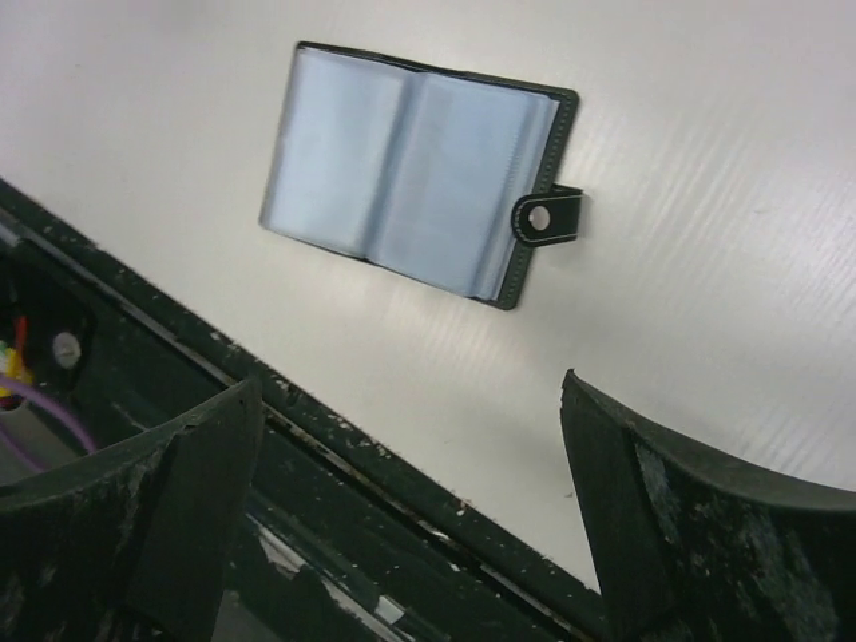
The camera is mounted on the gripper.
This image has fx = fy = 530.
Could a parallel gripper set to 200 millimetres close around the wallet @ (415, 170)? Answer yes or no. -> Yes.
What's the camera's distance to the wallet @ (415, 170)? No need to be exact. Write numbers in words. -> Two hundred fifty-nine millimetres.
